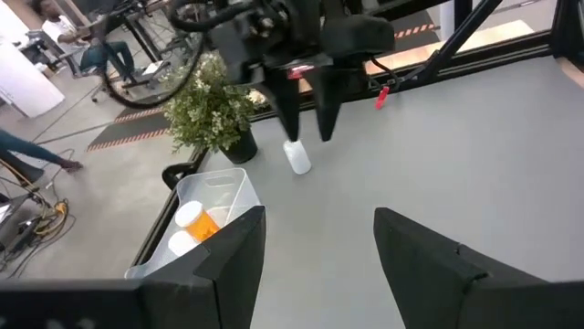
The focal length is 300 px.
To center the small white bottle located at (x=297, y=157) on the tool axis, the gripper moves 1 centimeter to the left and 10 centimeters down.
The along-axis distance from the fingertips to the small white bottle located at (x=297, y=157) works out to 39 centimeters.
